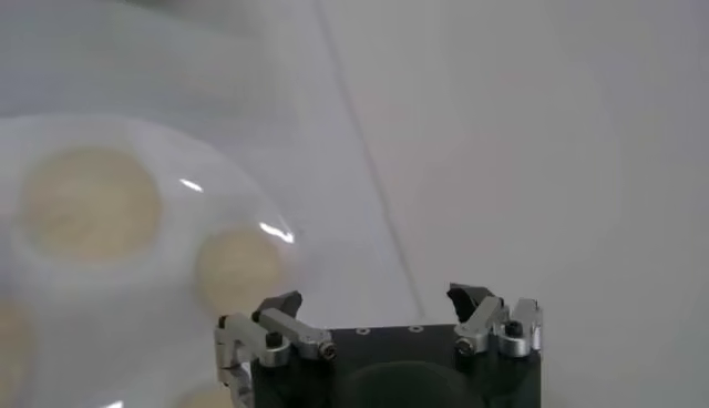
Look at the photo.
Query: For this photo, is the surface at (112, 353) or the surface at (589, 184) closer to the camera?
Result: The surface at (112, 353).
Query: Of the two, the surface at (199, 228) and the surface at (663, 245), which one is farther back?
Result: The surface at (663, 245).
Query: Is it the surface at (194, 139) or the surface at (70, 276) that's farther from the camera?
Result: The surface at (194, 139).
